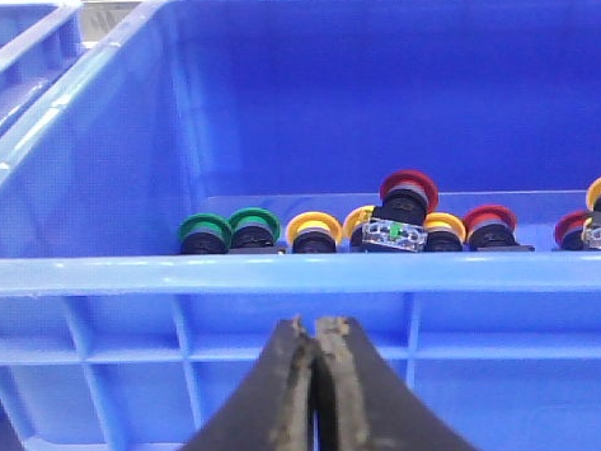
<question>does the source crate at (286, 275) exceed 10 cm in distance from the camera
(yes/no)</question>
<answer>yes</answer>
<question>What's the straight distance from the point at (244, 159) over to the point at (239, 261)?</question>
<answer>32.3 cm</answer>
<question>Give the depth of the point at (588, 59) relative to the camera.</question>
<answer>43.7 cm</answer>
